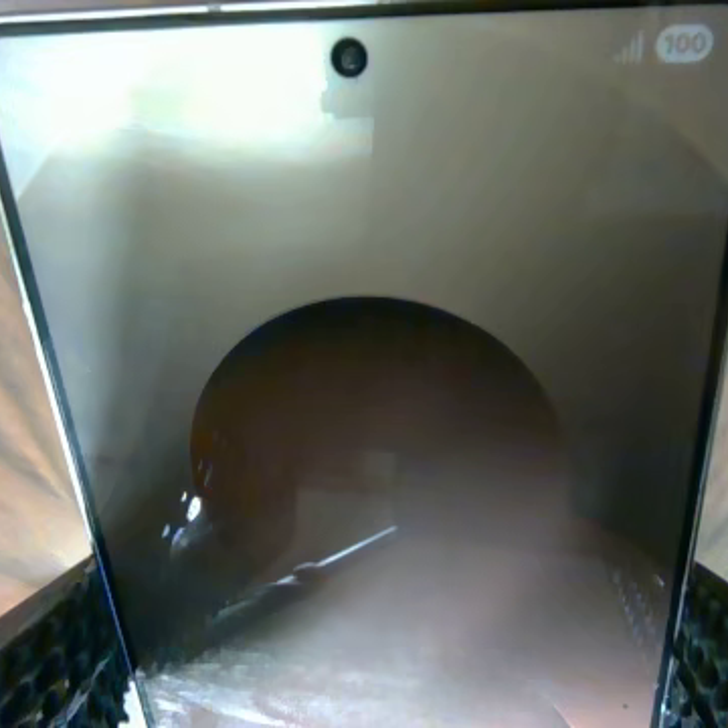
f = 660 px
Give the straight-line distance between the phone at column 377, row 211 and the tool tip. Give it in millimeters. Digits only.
56
